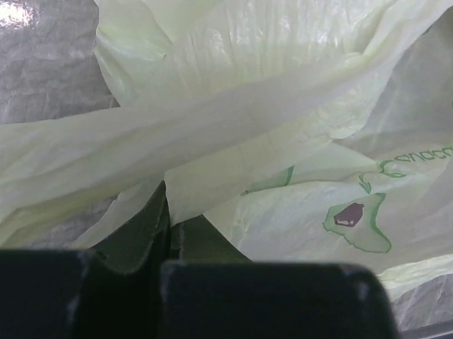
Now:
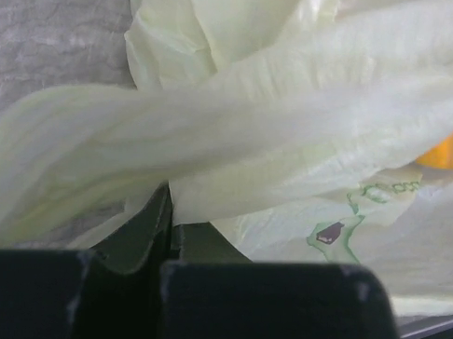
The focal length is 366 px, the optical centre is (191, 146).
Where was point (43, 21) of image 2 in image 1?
[43, 38]
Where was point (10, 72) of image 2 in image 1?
[16, 88]
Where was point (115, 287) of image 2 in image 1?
on the gripper
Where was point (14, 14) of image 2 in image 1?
[16, 34]
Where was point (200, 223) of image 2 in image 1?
on the gripper
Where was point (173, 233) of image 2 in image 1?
on the gripper
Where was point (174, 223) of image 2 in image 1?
on the gripper
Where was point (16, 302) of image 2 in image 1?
on the gripper
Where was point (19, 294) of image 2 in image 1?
on the gripper
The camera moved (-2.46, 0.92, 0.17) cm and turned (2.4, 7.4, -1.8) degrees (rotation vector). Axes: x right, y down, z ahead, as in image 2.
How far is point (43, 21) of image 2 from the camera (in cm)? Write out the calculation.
In image 1: (43, 38)
Lens distortion: small
Corrected for the turn = (43, 38) rotated by (-2.4, -7.4, 1.8) degrees = (-10, 43)
Parallax in x = -10 − 43 = -53 px
Pixels from centre = -10 − 191 = -201 px
Depth = (focal length × move right − pixels from centre × move ahead) ÷ parallax = (366 × (-2.46) − (-201) × 0.17) ÷ (-53) = (-900.36 − (-34.17)) ÷ (-53) = -866.19 ÷ (-53) = 16.3 cm
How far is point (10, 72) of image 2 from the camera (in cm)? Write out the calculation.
In image 1: (16, 88)
Lens distortion: small
Corrected for the turn = (16, 88) rotated by (-2.4, -7.4, 1.8) degrees = (-43, 93)
Parallax in x = -43 − 10 = -53 px
Pixels from centre = -43 − 191 = -234 px
Depth = (focal length × move right − pixels from centre × move ahead) ÷ parallax = (366 × (-2.46) − (-234) × 0.17) ÷ (-53) = (-900.36 − (-39.78)) ÷ (-53) = -860.58 ÷ (-53) = 16.2 cm
